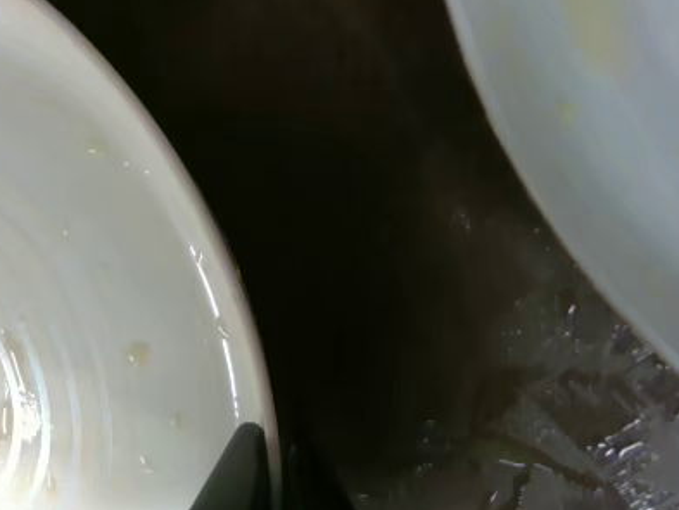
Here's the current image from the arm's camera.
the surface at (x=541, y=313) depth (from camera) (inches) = 3.6
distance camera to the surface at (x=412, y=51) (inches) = 3.5
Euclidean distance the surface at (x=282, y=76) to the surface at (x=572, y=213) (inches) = 2.0
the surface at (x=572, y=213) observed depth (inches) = 3.4
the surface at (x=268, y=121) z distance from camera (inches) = 3.7
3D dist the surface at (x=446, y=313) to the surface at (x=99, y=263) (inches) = 2.5
